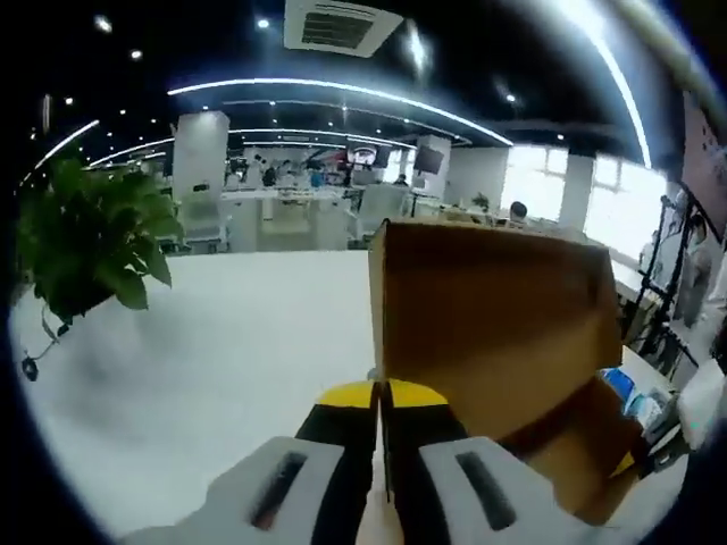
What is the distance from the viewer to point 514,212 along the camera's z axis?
2.360 m

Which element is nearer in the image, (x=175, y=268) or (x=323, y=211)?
(x=175, y=268)

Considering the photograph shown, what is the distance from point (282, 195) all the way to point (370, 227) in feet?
4.130

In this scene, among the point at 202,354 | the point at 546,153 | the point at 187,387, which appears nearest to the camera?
the point at 187,387

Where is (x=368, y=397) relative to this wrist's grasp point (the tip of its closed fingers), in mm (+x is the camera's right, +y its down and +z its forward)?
(-1, -1, -35)

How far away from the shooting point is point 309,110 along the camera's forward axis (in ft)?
13.889

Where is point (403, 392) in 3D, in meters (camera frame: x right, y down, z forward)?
(0.011, 0.049, 0.092)

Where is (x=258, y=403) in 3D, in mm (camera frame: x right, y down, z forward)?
(-153, 163, 250)

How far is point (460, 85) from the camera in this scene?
8.734 feet

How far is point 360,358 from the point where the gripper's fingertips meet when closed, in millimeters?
253

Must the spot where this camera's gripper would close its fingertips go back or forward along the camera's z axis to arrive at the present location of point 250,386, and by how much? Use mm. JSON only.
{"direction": "forward", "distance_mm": 148}

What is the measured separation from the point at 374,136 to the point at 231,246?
14.923ft

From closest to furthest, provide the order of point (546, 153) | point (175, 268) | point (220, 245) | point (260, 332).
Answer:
1. point (260, 332)
2. point (175, 268)
3. point (220, 245)
4. point (546, 153)

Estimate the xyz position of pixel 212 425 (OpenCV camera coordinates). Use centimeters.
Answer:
(-20.0, 18.0, 19.8)

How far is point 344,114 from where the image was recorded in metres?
4.457

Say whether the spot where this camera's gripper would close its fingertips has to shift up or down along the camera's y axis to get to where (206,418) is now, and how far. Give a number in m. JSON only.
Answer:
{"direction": "down", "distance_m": 0.126}

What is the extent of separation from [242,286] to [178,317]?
18.6 centimetres

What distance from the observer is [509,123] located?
341.7 centimetres

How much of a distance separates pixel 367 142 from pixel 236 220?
1.958 metres

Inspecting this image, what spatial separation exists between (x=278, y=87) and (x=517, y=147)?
505.0cm

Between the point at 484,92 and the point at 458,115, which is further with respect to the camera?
the point at 458,115

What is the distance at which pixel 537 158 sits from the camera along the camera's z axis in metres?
3.743

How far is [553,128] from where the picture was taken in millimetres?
2804

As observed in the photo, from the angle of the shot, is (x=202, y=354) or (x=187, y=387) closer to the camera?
(x=187, y=387)

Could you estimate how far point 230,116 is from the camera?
12.382 ft

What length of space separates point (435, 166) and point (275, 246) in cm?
262.1

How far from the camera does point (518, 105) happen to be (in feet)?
8.850
